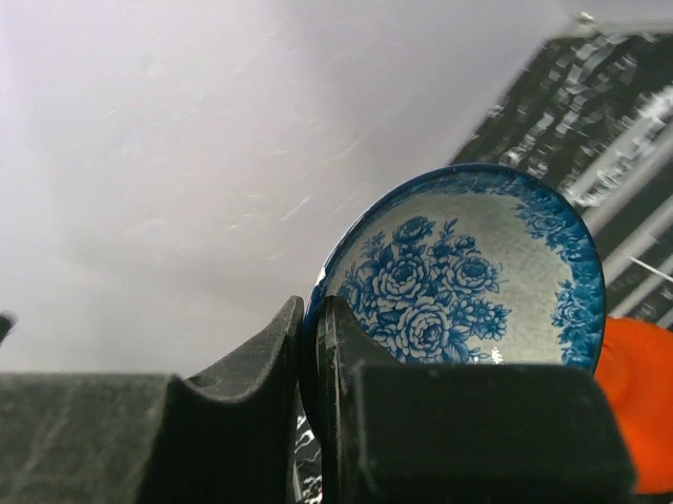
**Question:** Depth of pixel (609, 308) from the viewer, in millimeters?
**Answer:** 361 millimeters

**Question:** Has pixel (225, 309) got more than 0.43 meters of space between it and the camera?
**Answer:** yes

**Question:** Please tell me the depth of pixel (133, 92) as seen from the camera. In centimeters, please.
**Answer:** 53.2 centimeters

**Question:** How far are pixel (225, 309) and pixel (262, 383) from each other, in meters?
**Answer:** 0.687 meters

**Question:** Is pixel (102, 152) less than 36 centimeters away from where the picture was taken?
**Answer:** no

